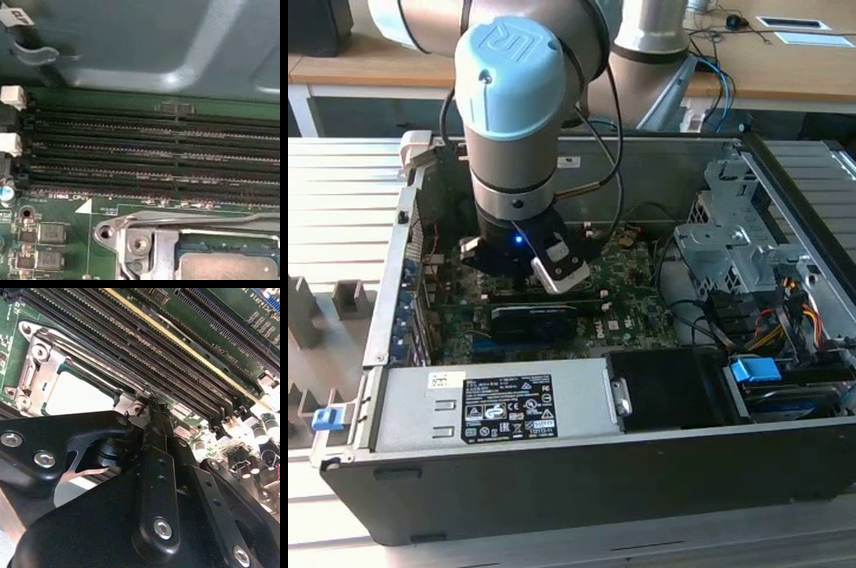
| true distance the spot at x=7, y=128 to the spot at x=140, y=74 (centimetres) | 6.2 |
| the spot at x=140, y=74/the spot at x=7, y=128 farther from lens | spot at x=140, y=74 |
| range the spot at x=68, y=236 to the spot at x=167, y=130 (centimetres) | 6.2 |
